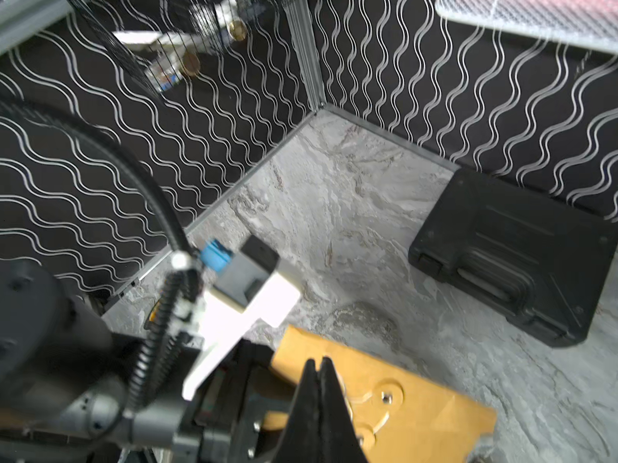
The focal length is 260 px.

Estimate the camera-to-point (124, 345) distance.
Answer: 180 millimetres
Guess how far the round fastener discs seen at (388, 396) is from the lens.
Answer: 187 millimetres
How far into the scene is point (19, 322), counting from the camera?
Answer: 119 millimetres
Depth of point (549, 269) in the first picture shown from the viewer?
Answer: 348 millimetres
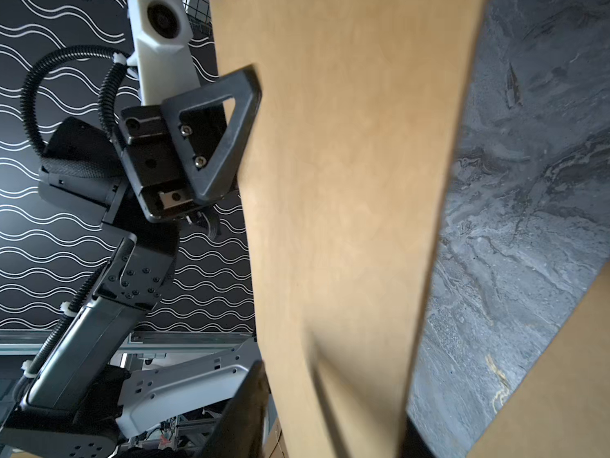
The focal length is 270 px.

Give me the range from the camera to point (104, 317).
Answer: 283 millimetres
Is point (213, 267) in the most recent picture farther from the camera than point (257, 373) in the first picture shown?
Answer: Yes
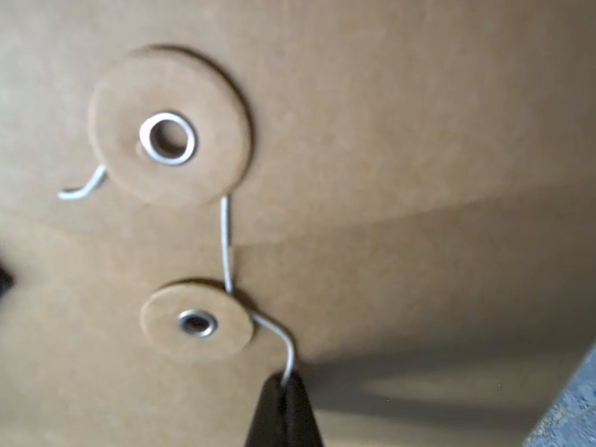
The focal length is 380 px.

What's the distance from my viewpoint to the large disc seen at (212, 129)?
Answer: 54 millimetres
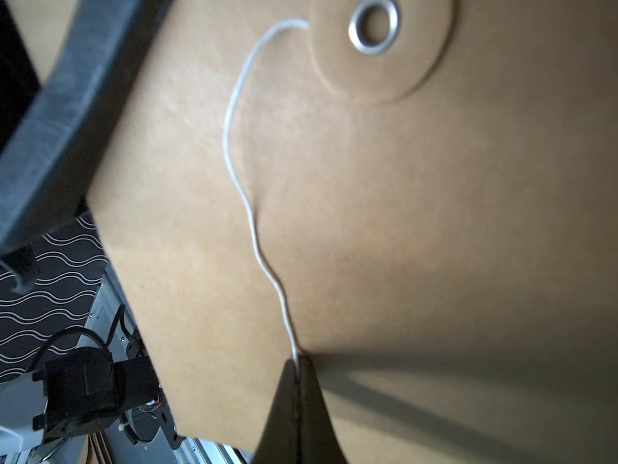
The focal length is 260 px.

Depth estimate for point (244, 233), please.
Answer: 74 millimetres
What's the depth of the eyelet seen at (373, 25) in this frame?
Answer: 47 millimetres
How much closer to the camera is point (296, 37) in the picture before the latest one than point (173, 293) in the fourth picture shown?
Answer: 43 millimetres
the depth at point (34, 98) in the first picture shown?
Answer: 387 millimetres
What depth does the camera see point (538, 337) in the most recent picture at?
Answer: 64 millimetres
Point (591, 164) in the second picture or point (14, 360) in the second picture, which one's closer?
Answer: Point (591, 164) in the second picture
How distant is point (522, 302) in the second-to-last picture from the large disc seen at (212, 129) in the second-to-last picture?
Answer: 66 millimetres
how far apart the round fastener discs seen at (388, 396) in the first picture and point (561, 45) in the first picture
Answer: 466 millimetres
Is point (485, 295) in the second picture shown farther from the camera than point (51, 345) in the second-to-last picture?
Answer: Yes
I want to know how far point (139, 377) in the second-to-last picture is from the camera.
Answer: 97 millimetres
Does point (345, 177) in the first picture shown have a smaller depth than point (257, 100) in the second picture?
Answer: No
